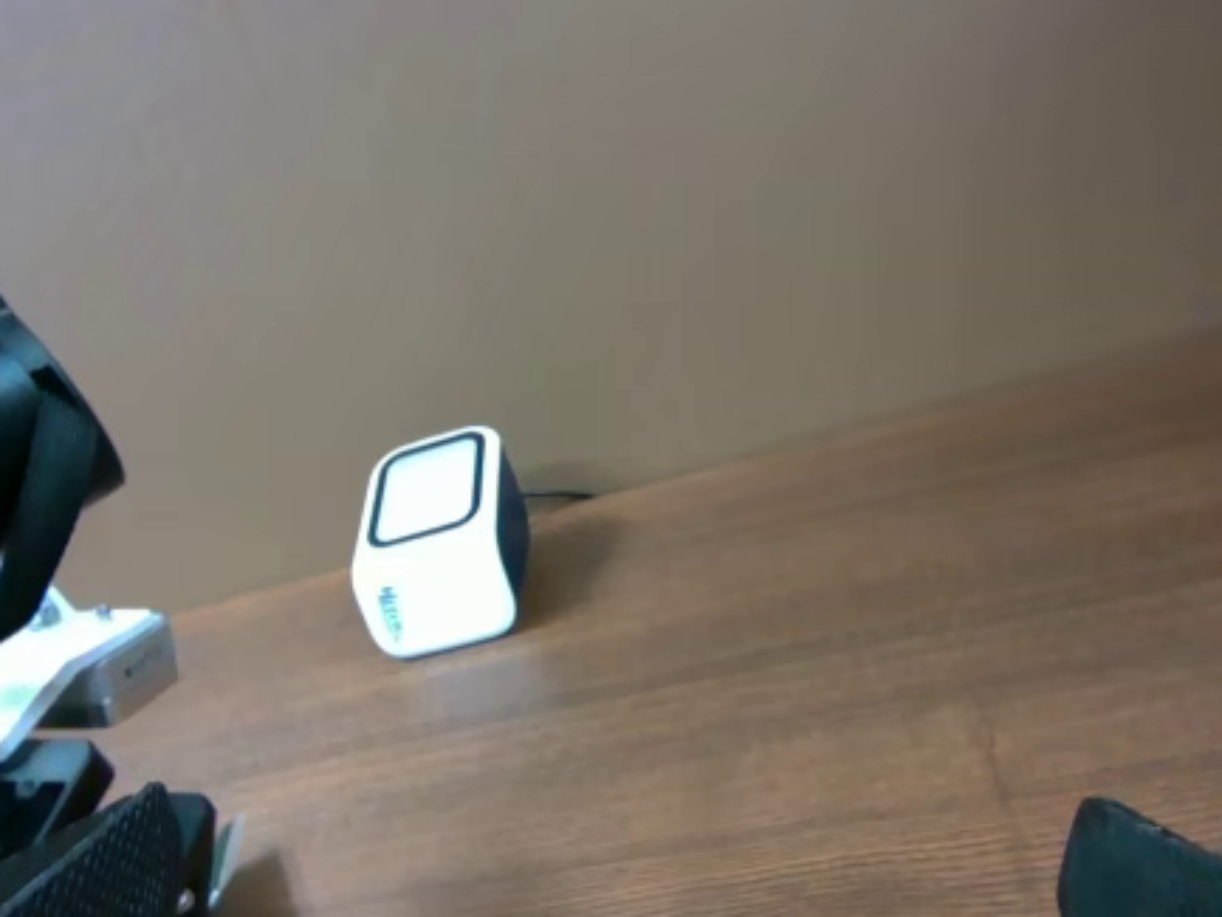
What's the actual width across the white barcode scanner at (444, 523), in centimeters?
roughly 10.2 cm
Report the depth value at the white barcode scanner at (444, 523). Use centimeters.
roughly 51.8 cm
